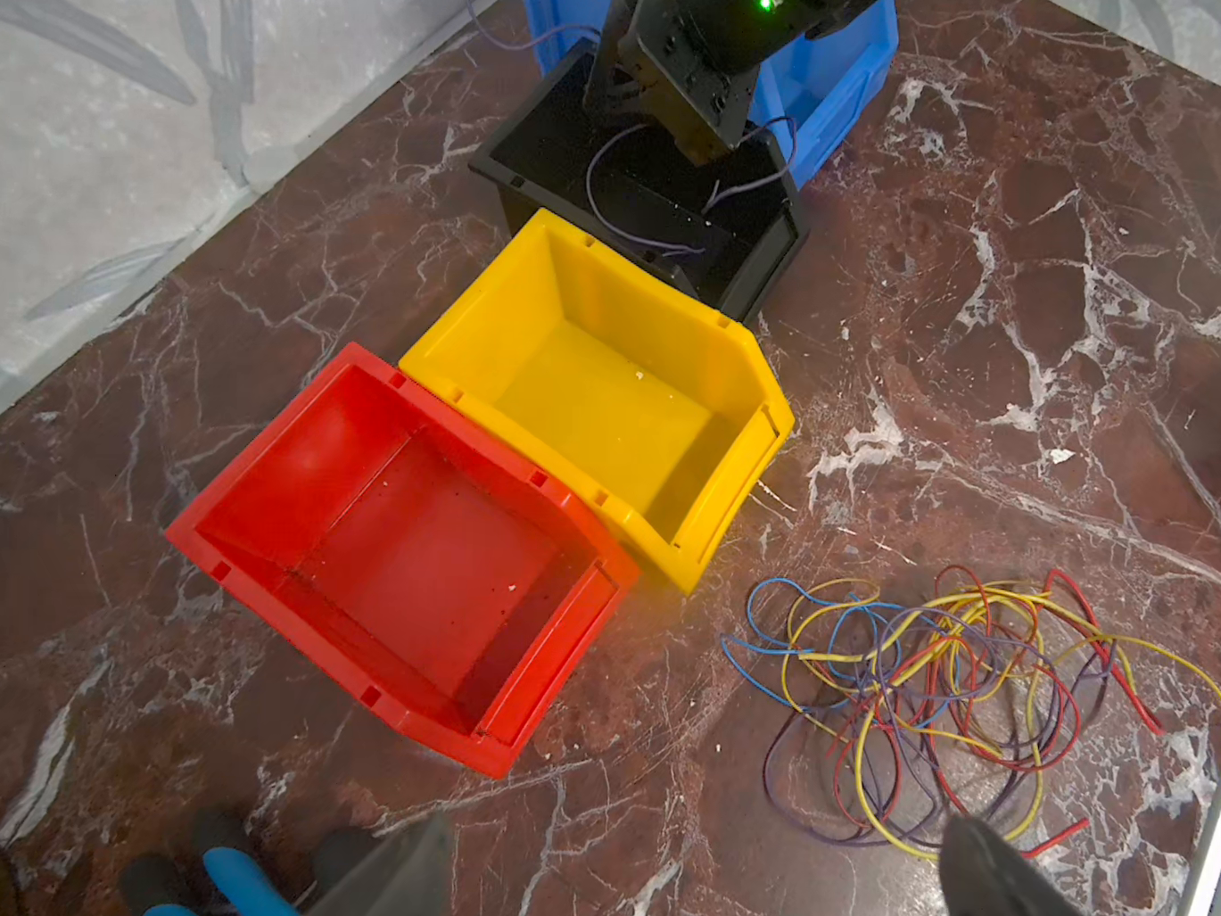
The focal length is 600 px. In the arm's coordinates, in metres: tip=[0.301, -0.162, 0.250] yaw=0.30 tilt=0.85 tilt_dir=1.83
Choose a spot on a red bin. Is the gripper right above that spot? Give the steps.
Red bin: pixel (412, 572)
Spot straight below the gripper: (671, 790)
Offset right in the image ≈ -0.151 m
Offset up in the image ≈ 0.110 m
Image right, in the arm's axes = (cos(yaw), sin(yaw)) = (cos(0.30), sin(0.30)) = (0.955, 0.296)
Image up, in the arm's axes = (-sin(yaw), cos(yaw)) = (-0.296, 0.955)
Move = offset right · image right + offset up · image up = -0.151 · (0.955, 0.296) + 0.110 · (-0.296, 0.955) = (-0.177, 0.060) m
Target = tip + move = (0.301, -0.162) + (-0.177, 0.060) = (0.124, -0.102) m
Distance to move = √((-0.177)² + 0.060²) = 0.187 m
Lined up (within 0.02 m)? 0.187 ≥ 0.02, so no
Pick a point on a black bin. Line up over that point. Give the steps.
Black bin: pixel (543, 136)
Spot straight below the gripper: (671, 790)
Offset right in the image ≈ -0.087 m
Offset up in the image ≈ 0.362 m
Image right, in the arm's axes = (cos(yaw), sin(yaw)) = (cos(0.30), sin(0.30)) = (0.955, 0.296)
Image up, in the arm's axes = (-sin(yaw), cos(yaw)) = (-0.296, 0.955)
Move = offset right · image right + offset up · image up = -0.087 · (0.955, 0.296) + 0.362 · (-0.296, 0.955) = (-0.190, 0.320) m
Target = tip + move = (0.301, -0.162) + (-0.190, 0.320) = (0.111, 0.158) m
Distance to move = √((-0.190)² + 0.320²) = 0.372 m
Already lined up (within 0.02 m)? 0.372 ≥ 0.02, so no
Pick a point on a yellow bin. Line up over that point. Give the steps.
Yellow bin: pixel (606, 406)
Spot straight below the gripper: (671, 790)
Offset right in the image ≈ -0.045 m
Offset up in the image ≈ 0.214 m
Image right, in the arm's axes = (cos(yaw), sin(yaw)) = (cos(0.30), sin(0.30)) = (0.955, 0.296)
Image up, in the arm's axes = (-sin(yaw), cos(yaw)) = (-0.296, 0.955)
Move = offset right · image right + offset up · image up = -0.045 · (0.955, 0.296) + 0.214 · (-0.296, 0.955) = (-0.106, 0.191) m
Target = tip + move = (0.301, -0.162) + (-0.106, 0.191) = (0.195, 0.029) m
Distance to move = √((-0.106)² + 0.191²) = 0.218 m
Already lined up (within 0.02 m)? 0.218 ≥ 0.02, so no
